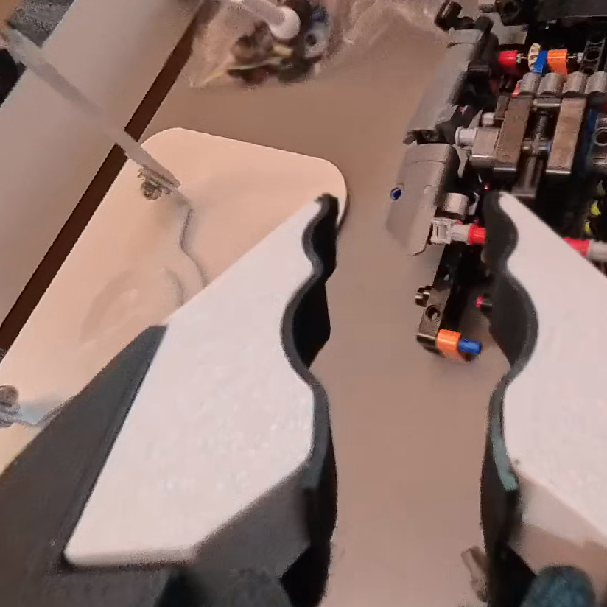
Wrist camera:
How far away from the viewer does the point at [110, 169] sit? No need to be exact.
40 cm or so.
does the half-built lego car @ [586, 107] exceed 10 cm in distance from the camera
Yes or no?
Yes
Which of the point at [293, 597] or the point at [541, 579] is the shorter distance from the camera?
The point at [541, 579].
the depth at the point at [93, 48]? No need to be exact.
The camera is 47 cm from the point at [93, 48].
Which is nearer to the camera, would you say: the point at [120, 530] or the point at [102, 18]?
The point at [120, 530] is nearer.
